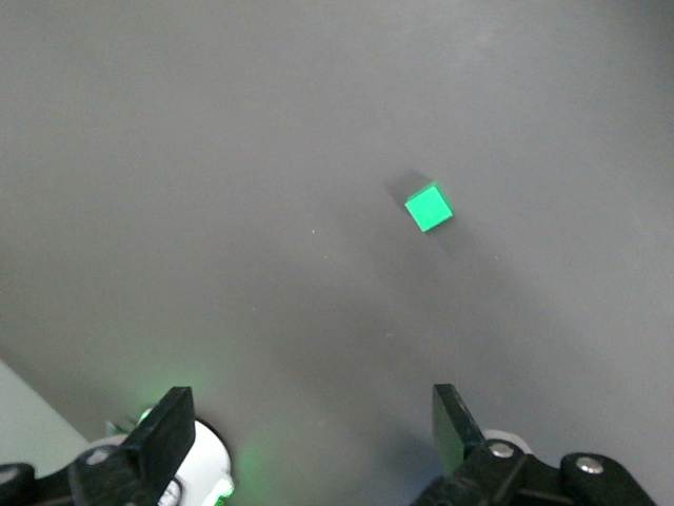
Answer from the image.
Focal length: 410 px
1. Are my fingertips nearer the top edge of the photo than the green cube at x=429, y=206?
no
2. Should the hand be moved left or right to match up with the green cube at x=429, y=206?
right
